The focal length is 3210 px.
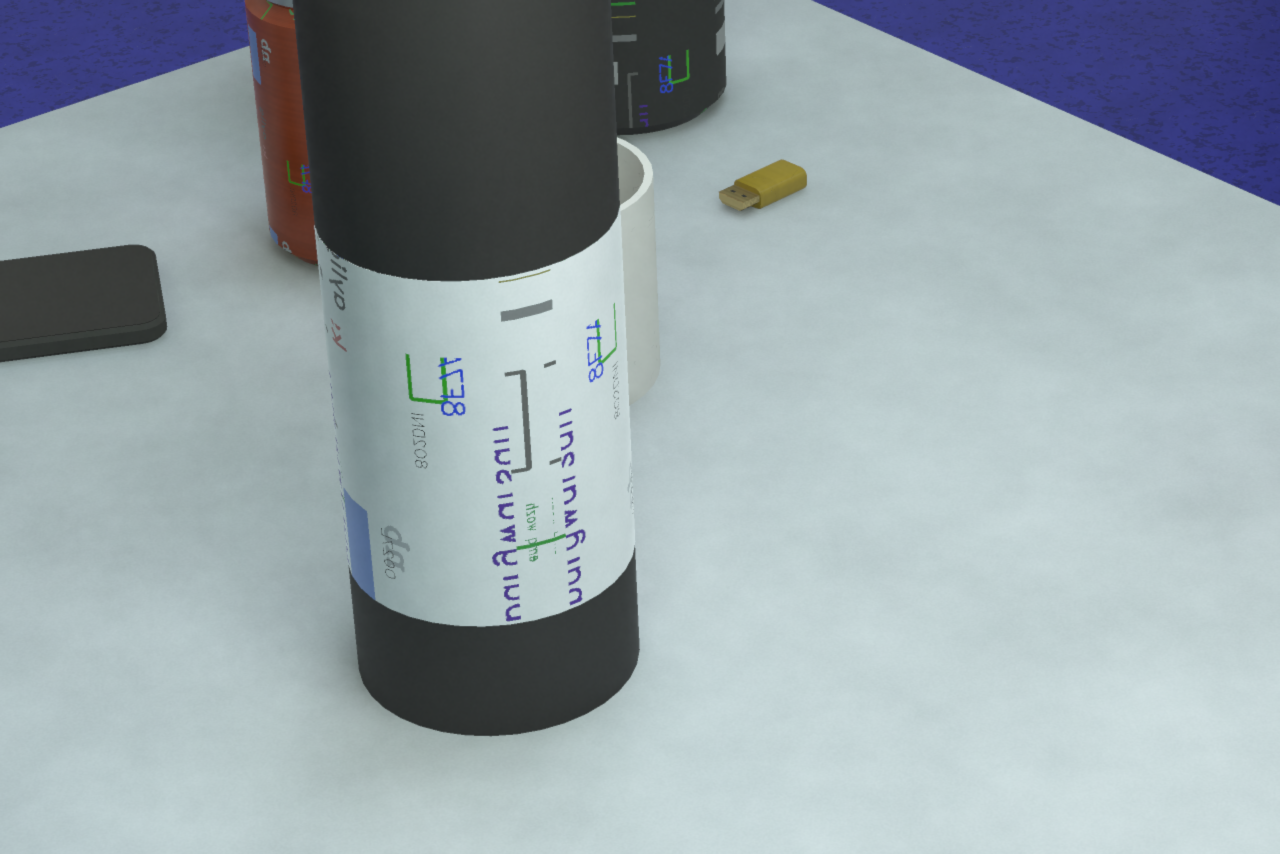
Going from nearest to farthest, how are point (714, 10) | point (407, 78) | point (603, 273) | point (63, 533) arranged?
point (407, 78), point (603, 273), point (63, 533), point (714, 10)

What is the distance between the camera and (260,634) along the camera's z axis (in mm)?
1017

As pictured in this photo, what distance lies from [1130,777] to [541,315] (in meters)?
0.22

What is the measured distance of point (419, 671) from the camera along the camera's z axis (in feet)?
3.15

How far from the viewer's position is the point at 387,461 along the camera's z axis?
0.93 m

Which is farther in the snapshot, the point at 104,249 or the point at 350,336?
the point at 104,249

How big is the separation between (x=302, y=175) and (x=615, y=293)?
312 mm

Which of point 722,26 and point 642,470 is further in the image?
point 722,26

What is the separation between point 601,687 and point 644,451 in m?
0.15

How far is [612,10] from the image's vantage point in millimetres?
1287

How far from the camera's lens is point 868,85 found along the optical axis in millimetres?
1355

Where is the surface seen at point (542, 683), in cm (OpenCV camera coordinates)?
(-2.9, 7.7, 95.9)

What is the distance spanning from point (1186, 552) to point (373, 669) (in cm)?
26.7

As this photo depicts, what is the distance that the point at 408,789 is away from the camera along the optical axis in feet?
3.10

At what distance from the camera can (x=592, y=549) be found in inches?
37.31

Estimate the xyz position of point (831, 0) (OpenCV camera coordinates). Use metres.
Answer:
(0.185, -0.412, 3.103)

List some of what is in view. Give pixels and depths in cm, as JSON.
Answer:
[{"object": "plug", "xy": [765, 186], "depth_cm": 125.6}]

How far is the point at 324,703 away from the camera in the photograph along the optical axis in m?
0.98
